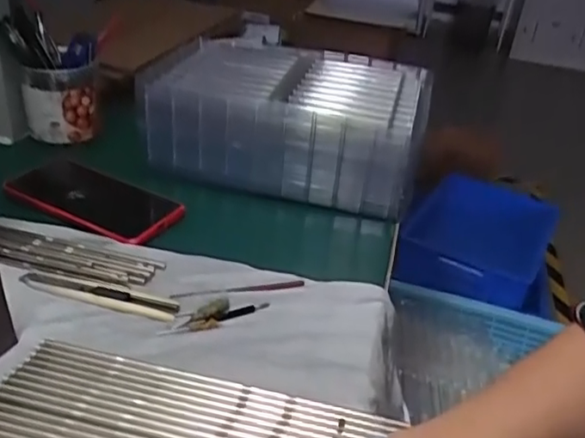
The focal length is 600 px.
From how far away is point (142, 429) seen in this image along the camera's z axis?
14.35 inches

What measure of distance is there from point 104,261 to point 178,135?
14.8 cm

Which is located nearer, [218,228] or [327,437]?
[327,437]

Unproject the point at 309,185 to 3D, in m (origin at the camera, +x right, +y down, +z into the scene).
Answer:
(0.016, -0.032, 0.586)

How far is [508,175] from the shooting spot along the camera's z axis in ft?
7.181

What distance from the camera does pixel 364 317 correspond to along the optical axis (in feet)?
1.537

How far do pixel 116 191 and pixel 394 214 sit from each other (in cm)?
28.4

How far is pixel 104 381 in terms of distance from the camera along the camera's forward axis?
390 mm

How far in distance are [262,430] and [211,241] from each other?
27.1cm

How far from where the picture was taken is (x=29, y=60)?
0.578m

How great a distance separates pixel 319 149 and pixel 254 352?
0.705 feet

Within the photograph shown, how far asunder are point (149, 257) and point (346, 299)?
16.5 centimetres

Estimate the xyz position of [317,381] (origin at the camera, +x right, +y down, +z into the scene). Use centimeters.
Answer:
(1.7, 11.1, 41.2)

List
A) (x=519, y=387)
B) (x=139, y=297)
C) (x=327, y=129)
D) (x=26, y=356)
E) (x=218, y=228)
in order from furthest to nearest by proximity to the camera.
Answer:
1. (x=218, y=228)
2. (x=327, y=129)
3. (x=139, y=297)
4. (x=26, y=356)
5. (x=519, y=387)

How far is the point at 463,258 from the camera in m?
1.334

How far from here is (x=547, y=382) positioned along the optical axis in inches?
13.71

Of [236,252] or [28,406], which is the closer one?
[28,406]

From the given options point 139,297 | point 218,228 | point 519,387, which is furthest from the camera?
point 218,228

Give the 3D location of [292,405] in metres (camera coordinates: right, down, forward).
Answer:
(0.000, 0.119, 0.385)

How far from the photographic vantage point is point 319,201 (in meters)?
0.594

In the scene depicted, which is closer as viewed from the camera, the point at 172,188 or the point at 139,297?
the point at 139,297

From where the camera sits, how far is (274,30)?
1.134 meters

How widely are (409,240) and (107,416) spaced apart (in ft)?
3.375
